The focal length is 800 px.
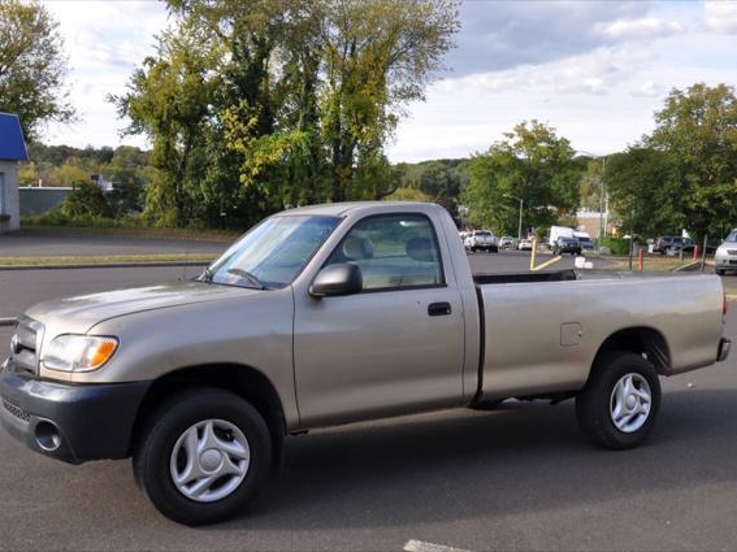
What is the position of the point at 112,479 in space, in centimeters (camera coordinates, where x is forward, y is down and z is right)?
(519, 133, -167)

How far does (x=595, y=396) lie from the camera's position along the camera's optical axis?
5.94 m

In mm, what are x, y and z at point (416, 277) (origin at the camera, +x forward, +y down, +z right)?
(5276, 9, 318)

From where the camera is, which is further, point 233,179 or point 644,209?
point 233,179

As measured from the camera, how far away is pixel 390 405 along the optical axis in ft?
16.5

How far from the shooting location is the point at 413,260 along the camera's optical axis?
533 cm

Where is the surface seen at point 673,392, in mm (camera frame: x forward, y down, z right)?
(8281, 1210, 3161)

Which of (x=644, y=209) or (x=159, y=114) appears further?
(x=159, y=114)

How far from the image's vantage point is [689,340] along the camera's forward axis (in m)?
6.52

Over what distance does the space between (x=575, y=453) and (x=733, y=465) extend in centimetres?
112

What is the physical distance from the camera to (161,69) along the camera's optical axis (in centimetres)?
4401

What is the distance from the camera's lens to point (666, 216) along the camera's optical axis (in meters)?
35.3

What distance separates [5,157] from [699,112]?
32563mm

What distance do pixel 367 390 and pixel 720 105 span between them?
35567 mm

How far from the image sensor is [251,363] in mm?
4538

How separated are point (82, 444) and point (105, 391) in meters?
0.30

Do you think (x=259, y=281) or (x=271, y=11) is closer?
(x=259, y=281)

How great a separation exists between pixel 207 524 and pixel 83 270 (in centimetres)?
1958

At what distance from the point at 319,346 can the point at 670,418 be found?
13.0 ft

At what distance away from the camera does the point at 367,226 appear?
522cm

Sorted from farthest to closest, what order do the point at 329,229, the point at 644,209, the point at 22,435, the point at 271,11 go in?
the point at 271,11, the point at 644,209, the point at 329,229, the point at 22,435

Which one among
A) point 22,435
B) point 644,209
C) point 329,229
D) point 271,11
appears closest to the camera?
point 22,435

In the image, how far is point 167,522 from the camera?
4492 millimetres
